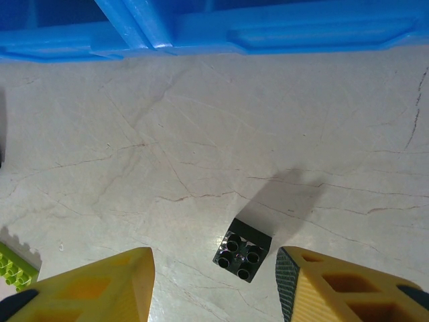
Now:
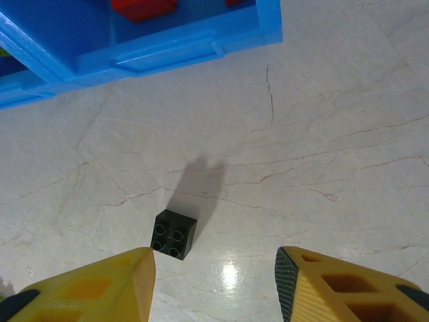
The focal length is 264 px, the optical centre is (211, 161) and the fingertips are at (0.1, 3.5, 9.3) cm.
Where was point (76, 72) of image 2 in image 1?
[174, 39]
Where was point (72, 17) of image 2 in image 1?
out of view
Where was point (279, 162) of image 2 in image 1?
[401, 195]
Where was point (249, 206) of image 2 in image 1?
[344, 237]
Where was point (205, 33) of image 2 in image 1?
[399, 18]
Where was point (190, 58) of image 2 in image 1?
[331, 44]
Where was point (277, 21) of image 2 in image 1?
out of view
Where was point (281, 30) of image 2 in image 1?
out of view
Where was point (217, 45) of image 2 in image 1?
[408, 38]
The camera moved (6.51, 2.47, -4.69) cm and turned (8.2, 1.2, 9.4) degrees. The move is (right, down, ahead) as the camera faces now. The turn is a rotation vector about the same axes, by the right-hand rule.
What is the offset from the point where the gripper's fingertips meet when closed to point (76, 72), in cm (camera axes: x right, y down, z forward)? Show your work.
In image 1: (174, 39)
Lens distortion: small
Corrected for the turn = (174, 39) rotated by (-8.2, -1.2, -9.4) degrees = (155, 89)
Disparity in x = 155 - 76 = 79 px
Pixels from centre = 155 - 211 = -56 px
Depth = (focal length * move right - pixels from centre * move ahead) / disparity = (264 * 6.51 - (-56) * (-4.69)) / 79 = (1718.64 - 262.64) / 79 = 1456 / 79 = 18.4 cm
Right of the camera ≈ -9.5 cm
Down from the camera ≈ -6.3 cm
Offset = (right, down, depth) - fingertips = (-9.5, -6.3, 18.4) - (0.1, 3.5, 9.3) = (-9.6, -9.8, 9.1) cm
Is that point where the fingertips would close? no
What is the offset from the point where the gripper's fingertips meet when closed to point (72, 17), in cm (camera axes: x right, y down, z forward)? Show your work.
In image 1: out of view, so can't triangulate
Depth by eye ≈ 18.0 cm
Right of the camera = (x - centre x) * depth / focal length = (72 - 211) * 18.0 / 264 = -9.5 cm
Down from the camera = (y - centre y) * depth / focal length = (17 - 161) * 18.0 / 264 = -9.8 cm
Offset = (right, down, depth) - fingertips = (-9.5, -9.8, 18.0) - (0.1, 3.5, 9.3) = (-9.6, -13.3, 8.7) cm
Is that point where the fingertips would close? no
